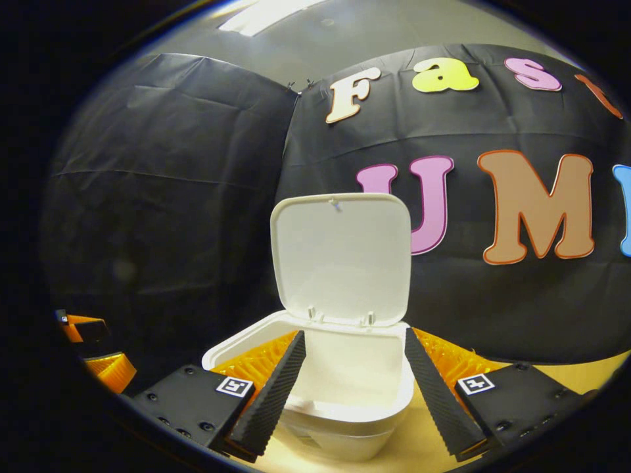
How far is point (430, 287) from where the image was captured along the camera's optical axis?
531 millimetres

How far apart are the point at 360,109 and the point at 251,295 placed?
3.077 ft

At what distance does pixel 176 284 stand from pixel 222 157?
0.73 meters

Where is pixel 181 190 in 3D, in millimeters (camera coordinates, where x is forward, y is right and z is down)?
(928, -690, -278)

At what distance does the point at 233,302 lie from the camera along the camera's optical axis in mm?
908

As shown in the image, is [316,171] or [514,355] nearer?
[514,355]

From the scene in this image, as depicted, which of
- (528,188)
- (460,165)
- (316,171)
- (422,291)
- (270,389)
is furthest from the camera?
(316,171)

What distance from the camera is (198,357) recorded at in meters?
0.86

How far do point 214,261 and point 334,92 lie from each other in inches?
36.82

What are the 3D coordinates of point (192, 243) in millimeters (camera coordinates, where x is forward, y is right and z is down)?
(932, -601, 20)

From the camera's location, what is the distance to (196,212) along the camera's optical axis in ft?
3.02

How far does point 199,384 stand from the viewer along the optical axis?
0.210 feet

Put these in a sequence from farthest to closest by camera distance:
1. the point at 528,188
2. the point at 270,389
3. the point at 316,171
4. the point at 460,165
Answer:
the point at 316,171 → the point at 460,165 → the point at 528,188 → the point at 270,389

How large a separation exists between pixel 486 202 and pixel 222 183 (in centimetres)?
95.4

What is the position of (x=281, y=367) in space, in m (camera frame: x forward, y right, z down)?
(0.097, -0.022, 0.080)

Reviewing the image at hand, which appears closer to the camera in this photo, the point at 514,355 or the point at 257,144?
the point at 514,355

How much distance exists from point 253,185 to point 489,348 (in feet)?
3.68

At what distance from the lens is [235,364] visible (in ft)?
0.32

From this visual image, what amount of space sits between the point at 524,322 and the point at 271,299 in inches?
35.30

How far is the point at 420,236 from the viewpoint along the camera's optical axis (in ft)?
1.79

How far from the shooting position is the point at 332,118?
2.260 feet

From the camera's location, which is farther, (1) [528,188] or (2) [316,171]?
(2) [316,171]

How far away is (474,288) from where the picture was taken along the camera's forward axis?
1.431 feet
